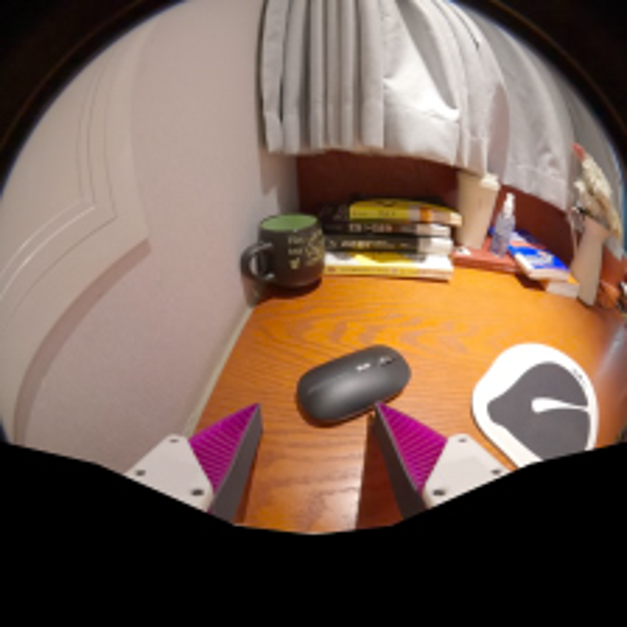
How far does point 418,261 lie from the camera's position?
0.359 metres

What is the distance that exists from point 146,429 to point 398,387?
21.2cm

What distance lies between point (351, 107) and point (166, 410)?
1.311 ft

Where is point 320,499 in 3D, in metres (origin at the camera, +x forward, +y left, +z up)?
(0.143, -0.005, -0.140)

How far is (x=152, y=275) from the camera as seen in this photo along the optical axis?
5.83 inches

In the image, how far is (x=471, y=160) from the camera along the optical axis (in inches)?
10.51

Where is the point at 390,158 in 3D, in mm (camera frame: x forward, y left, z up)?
(431, -164, 332)

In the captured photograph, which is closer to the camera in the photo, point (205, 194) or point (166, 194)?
point (166, 194)

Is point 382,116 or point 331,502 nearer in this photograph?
point 331,502

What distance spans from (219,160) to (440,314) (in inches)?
12.87

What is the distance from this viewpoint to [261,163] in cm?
31.2

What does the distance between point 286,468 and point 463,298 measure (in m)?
0.329

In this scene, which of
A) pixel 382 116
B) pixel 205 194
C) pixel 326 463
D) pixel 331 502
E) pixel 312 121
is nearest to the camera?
pixel 331 502

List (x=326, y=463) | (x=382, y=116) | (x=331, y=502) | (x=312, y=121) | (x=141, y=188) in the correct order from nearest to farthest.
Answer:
(x=141, y=188), (x=331, y=502), (x=326, y=463), (x=382, y=116), (x=312, y=121)

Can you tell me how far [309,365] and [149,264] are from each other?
0.178 meters

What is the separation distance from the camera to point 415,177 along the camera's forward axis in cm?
44.7

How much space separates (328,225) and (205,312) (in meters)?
0.257

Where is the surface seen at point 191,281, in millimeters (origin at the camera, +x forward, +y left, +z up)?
(198, 109, 28)

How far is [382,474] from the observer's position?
155 mm

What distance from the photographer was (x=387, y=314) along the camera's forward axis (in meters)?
0.304

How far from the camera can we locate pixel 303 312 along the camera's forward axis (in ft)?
1.049

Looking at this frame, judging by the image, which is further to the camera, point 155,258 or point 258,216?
point 258,216

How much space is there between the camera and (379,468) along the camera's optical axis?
159 millimetres
